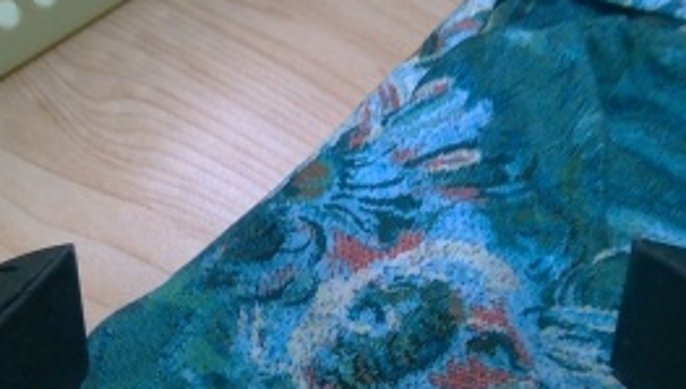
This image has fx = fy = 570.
Is the folded cloth at (468, 301) or is pixel (66, 178) the farther one from the camera? Pixel (66, 178).
How much distance separates the camera from pixel (11, 163), in cm? No need to be exact. Approximately 17 centimeters.
farther from camera: pixel (249, 311) or pixel (525, 254)? Pixel (525, 254).
As seen in the photo, which lies farther from the camera: pixel (632, 212) or pixel (191, 82)? Pixel (191, 82).
depth from camera for pixel (382, 45)
Use cm. No need to be exact. Approximately 22 centimeters.
Please determine how far apart pixel (66, 178) and the folded cloth at (468, 301) are. Use cm. No need to be exact. Approximately 13 centimeters.
Distance from pixel (191, 82) to pixel (382, 45), in cm? No need to be exact. Approximately 7 centimeters.
What is the direct line distance between pixel (632, 212) and pixel (11, 163), in cm? No need to be exact. Approximately 18 centimeters.
